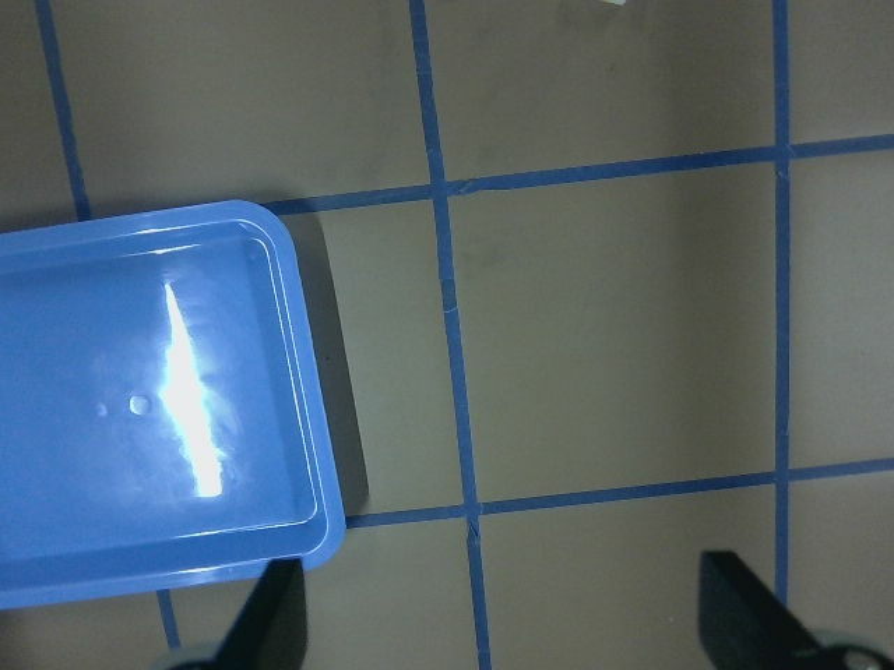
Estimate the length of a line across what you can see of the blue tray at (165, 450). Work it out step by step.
Real size ≈ 26.4 cm
Edges: (126, 217), (175, 586)
Apparent size = sqrt((175 - 126)^2 + (586 - 217)^2) = 372 px
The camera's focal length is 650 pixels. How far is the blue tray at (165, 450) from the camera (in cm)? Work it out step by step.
Distance = focal length * real size / apparent size = 650 * 26.4 / 372 = 46.1 cm
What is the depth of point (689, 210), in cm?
45.2
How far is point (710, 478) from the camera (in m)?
0.493
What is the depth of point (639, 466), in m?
0.490
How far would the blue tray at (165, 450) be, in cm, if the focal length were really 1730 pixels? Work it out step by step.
Distance = focal length * real size / apparent size = 1730 * 26.4 / 372 = 122.8 cm
